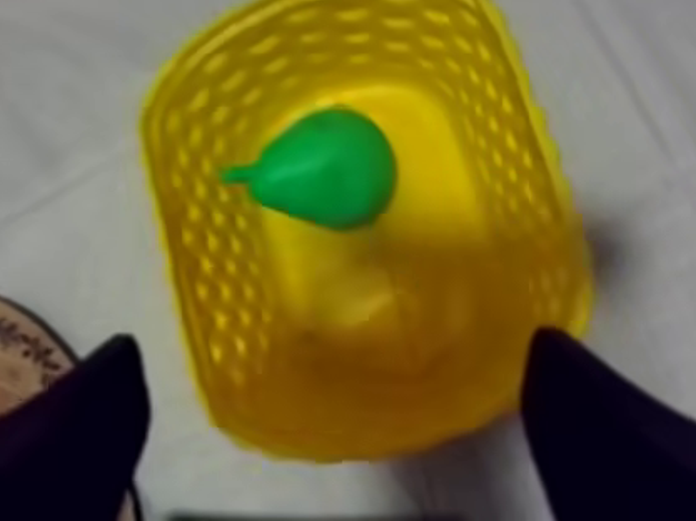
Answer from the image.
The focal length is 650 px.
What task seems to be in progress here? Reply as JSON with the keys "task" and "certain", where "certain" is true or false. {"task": "placing a green pear in a yellow basket or taking it out", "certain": false}
Any idea how wide the green pear at column 327, row 169 is? 7.5 centimetres
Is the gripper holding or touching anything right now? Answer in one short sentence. The gripper's jaws are open and it doesn't appear to be holding anything.
For this image, determine the depth of the yellow basket at column 516, row 144. 31.3 centimetres
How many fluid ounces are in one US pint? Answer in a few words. 16 US fluid ounces
How far is it from the yellow basket at column 516, row 144 over to the green pear at column 327, row 169? 10.0 centimetres
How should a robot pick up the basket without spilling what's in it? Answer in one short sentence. Grip it firmly by the rim and keep it level while lifting.
